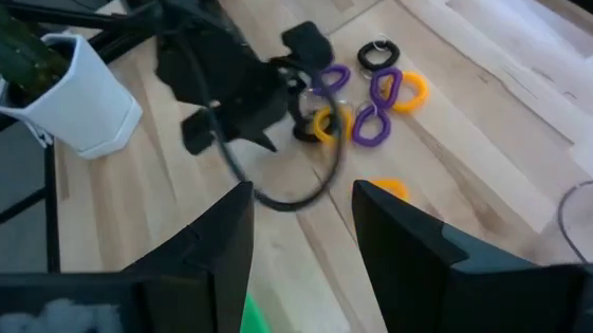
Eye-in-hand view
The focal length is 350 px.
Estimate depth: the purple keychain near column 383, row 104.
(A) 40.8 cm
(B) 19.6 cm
(A) 40.8 cm
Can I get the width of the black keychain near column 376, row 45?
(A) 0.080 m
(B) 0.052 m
(B) 0.052 m
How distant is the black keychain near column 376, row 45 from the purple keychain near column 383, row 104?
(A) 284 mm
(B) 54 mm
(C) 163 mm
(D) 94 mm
(D) 94 mm
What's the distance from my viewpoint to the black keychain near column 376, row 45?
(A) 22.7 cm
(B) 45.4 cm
(B) 45.4 cm
